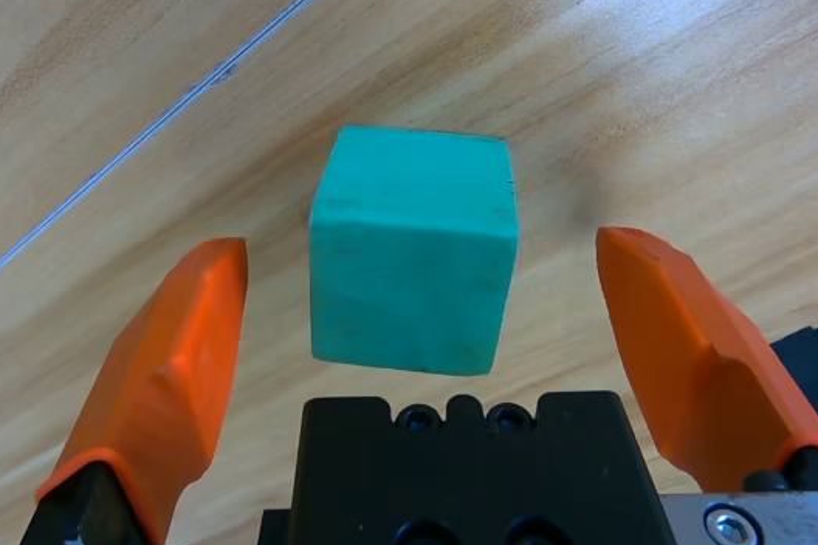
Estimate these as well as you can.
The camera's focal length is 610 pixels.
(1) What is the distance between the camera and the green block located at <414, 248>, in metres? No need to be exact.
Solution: Depth: 0.12 m.
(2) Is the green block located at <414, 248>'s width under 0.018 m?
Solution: No.
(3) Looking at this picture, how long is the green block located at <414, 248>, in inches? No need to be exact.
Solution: 2 in end to end.
